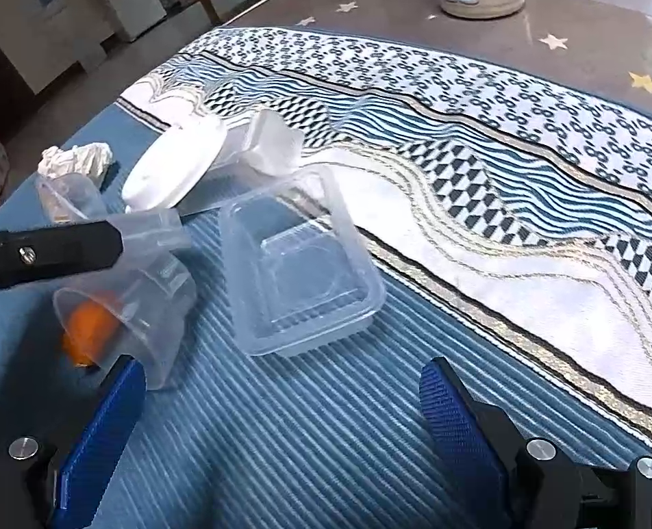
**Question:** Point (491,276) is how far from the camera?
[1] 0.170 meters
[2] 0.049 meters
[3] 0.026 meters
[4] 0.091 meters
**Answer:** 1

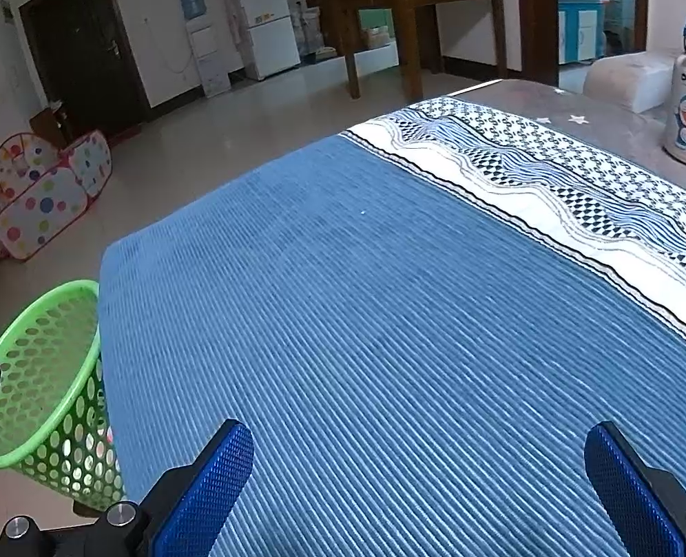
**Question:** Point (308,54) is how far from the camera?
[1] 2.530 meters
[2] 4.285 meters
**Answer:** 2

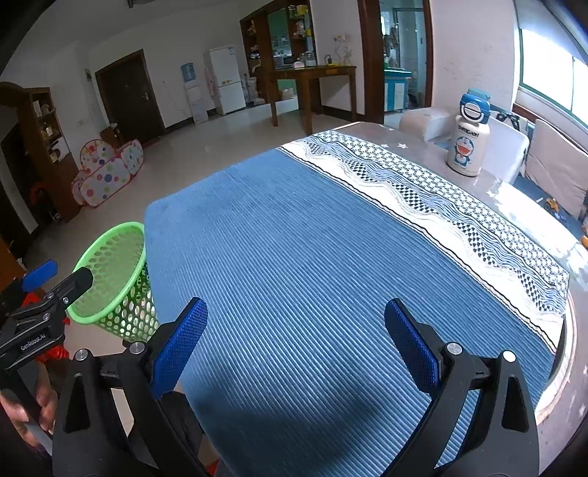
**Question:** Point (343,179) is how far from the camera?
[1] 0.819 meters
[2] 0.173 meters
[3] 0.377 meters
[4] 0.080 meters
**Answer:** 3

